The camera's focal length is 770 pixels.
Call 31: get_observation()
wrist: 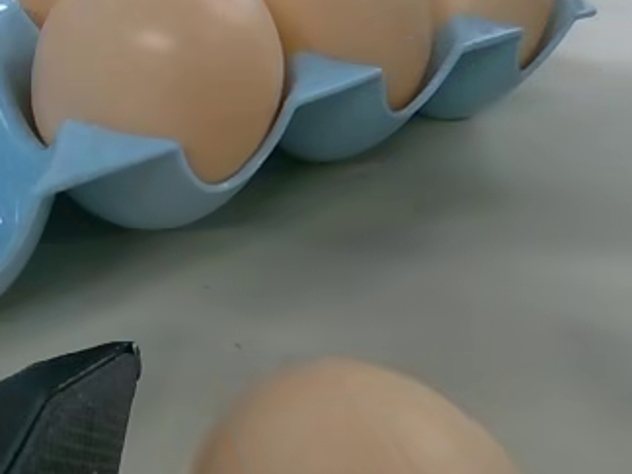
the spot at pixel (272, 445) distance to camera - 81 mm
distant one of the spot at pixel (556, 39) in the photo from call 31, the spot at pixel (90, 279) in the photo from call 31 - The spot at pixel (556, 39) in the photo from call 31
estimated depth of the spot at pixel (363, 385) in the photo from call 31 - 86 mm
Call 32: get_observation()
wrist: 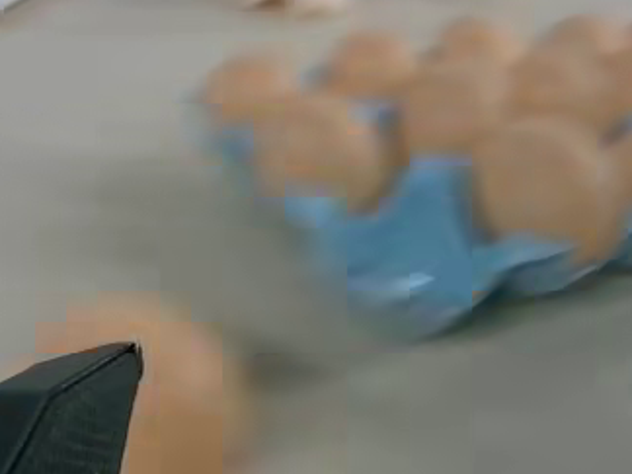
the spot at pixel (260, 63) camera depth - 260 mm
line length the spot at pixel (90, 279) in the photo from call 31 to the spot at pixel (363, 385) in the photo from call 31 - 70 mm
